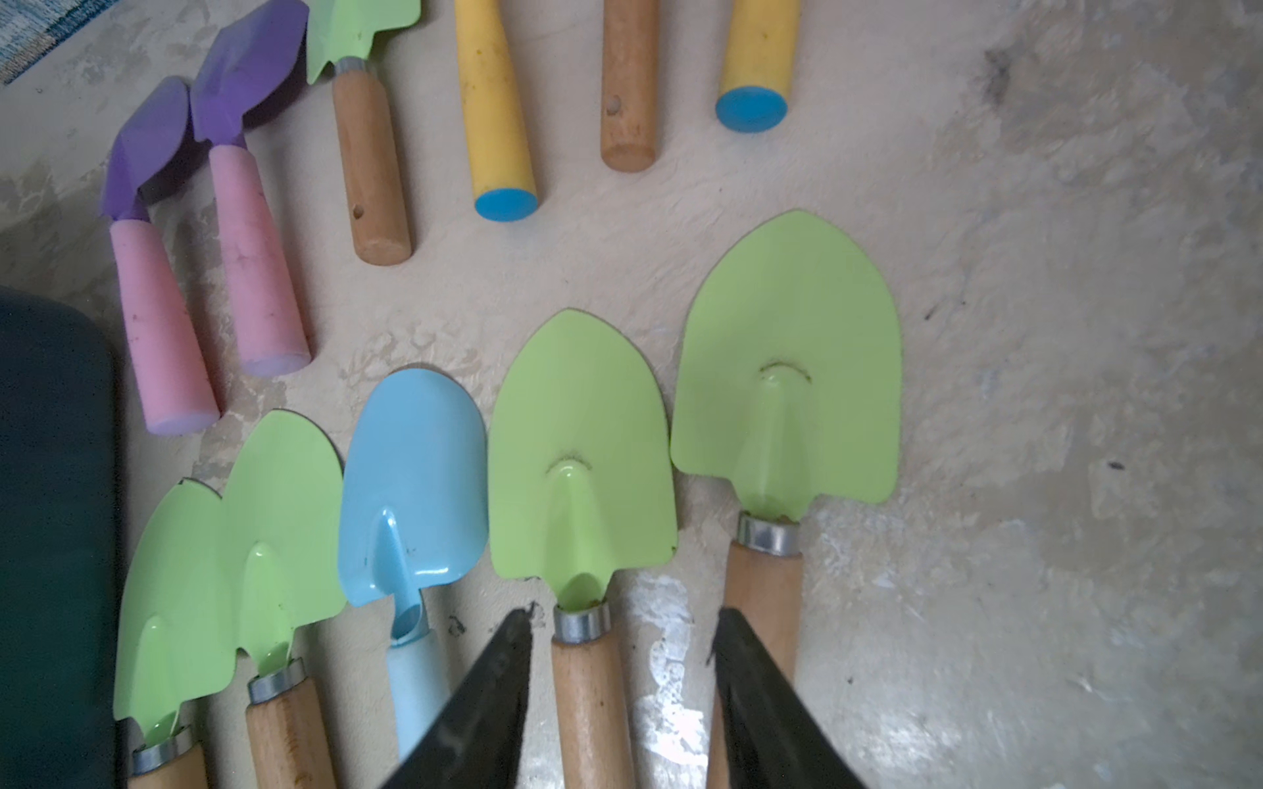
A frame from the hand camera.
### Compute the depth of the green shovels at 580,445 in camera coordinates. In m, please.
Approx. 0.175m

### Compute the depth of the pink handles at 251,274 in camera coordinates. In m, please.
Approx. 0.198m

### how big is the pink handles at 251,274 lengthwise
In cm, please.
Approx. 10.4cm

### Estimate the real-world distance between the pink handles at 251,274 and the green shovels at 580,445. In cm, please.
Approx. 16.7cm

